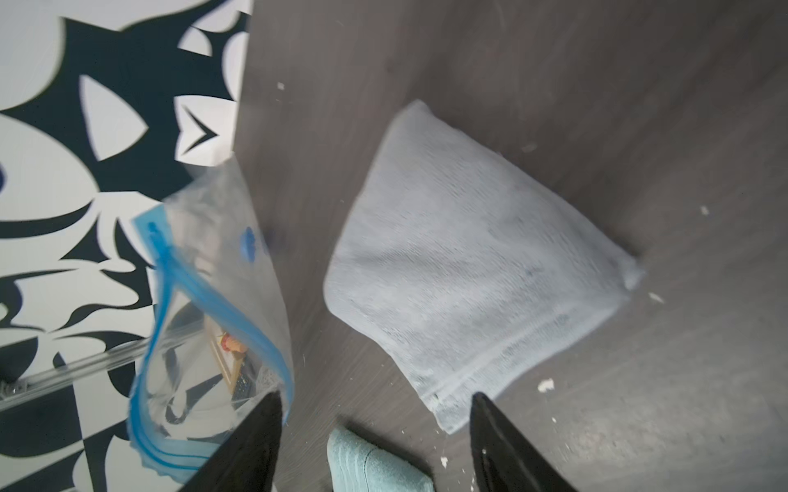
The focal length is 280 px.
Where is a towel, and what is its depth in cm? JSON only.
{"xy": [474, 274], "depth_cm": 18.0}
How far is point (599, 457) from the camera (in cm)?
17.0
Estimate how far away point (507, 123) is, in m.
0.17
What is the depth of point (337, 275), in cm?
25.0
